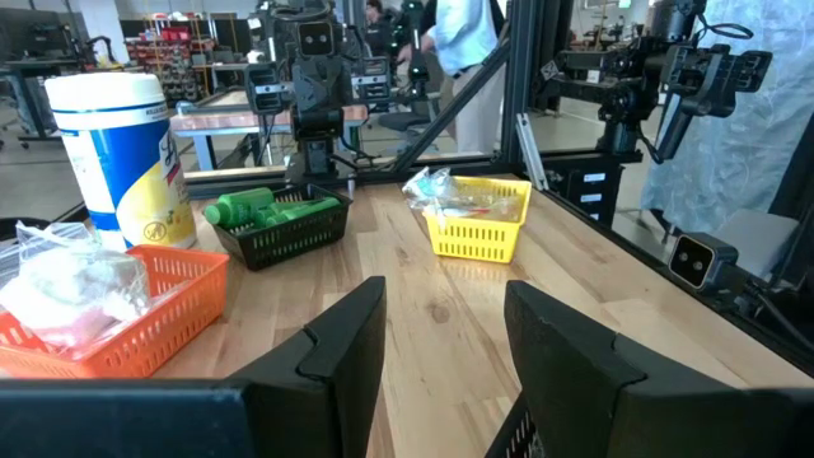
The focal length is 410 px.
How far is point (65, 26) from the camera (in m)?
4.209
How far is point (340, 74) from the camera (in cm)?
53.1
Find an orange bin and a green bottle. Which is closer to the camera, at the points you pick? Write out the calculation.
Orange bin: at (134, 354), depth ≈ 30.3 cm
Green bottle: at (230, 214), depth ≈ 46.8 cm
Comparison: 30.3 < 46.8
Answer: orange bin
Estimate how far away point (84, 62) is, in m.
4.280
